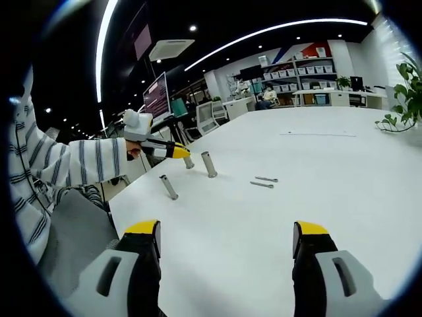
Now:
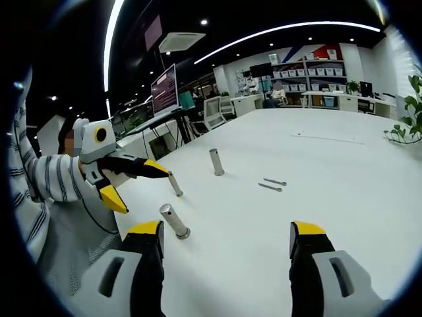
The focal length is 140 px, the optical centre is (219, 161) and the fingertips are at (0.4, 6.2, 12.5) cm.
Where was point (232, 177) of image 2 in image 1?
[225, 179]
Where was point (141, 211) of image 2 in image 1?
[137, 216]
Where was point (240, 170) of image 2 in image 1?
[233, 171]
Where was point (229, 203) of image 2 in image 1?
[223, 203]
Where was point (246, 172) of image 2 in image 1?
[239, 172]
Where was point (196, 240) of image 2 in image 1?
[191, 241]
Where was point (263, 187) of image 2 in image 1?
[255, 185]
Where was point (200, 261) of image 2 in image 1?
[197, 261]
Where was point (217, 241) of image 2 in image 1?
[212, 240]
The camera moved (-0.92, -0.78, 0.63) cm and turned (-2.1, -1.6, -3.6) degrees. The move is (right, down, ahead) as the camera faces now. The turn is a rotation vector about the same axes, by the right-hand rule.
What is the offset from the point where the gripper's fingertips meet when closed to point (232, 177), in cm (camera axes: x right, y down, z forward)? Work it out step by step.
In image 1: (225, 179)
Lens distortion: small
Corrected for the turn = (225, 179) rotated by (2.1, 1.6, 3.6) degrees = (228, 174)
Parallax in x = 228 - 232 = -4 px, too small to triangulate
Depth by eye: about 32.1 cm
Right of the camera: about 2.9 cm
Down from the camera: about 3.8 cm
Offset = (right, down, depth) - fingertips = (2.9, 3.8, 32.1) - (0.4, 6.2, 12.5) = (2.5, -2.4, 19.6) cm
Between the fingers? no
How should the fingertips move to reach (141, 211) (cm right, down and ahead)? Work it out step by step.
In image 1: (137, 216)
Lens distortion: too large to triangulate
Depth by eye: about 28.1 cm
Right of the camera: about -18.7 cm
Down from the camera: about 11.9 cm
Offset = (right, down, depth) - fingertips = (-18.7, 11.9, 28.1) - (0.4, 6.2, 12.5) = (-19.1, 5.7, 15.6) cm
Between the fingers? no
